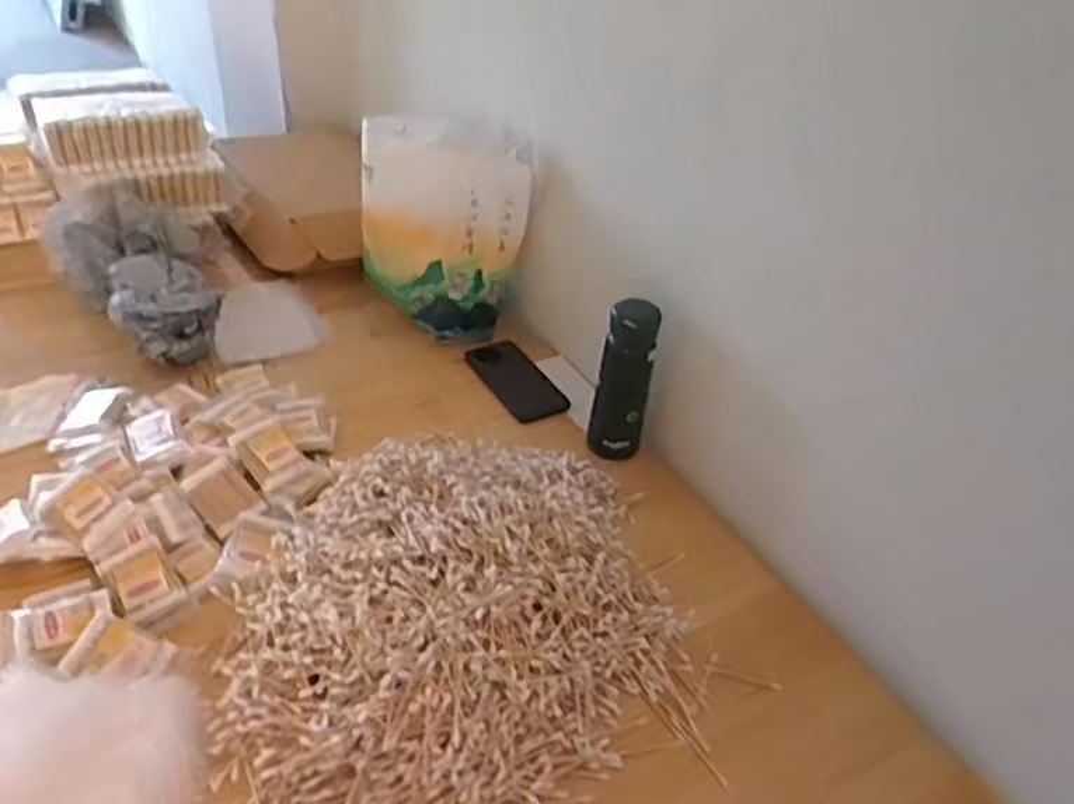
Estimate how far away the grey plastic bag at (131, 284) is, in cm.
98.6
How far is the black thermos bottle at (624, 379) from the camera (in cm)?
83.6
